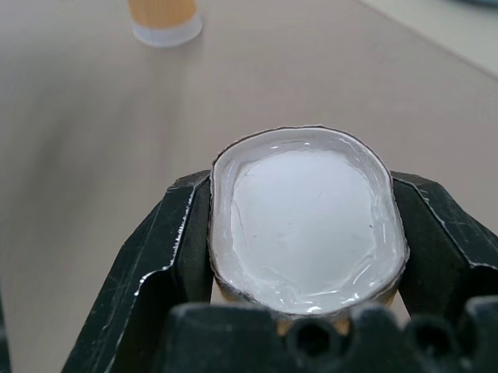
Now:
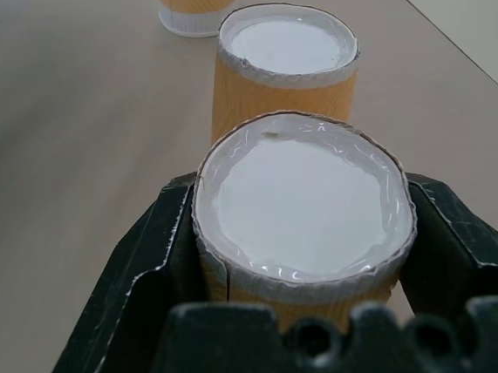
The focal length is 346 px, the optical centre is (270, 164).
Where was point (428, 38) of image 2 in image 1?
[344, 5]
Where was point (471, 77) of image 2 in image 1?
[381, 26]
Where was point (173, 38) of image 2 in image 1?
[155, 51]
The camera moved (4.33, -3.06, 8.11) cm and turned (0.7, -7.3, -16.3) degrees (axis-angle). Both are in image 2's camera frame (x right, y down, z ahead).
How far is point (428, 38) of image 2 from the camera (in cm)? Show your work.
In image 1: (344, 5)
Lens distortion: small
With the camera's turn undone = (344, 5) rotated by (-0.7, 7.3, 16.3) degrees = (434, 38)
Parallax in x = 434 − 428 = 6 px, too small to triangulate
Depth by eye ≈ 31.5 cm
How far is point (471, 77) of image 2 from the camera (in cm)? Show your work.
In image 1: (381, 26)
Lens distortion: small
With the camera's turn undone = (381, 26) rotated by (-0.7, 7.3, 16.3) degrees = (467, 68)
Parallax in y = 68 − 77 = -9 px, too small to triangulate
Depth by eye ≈ 27.7 cm
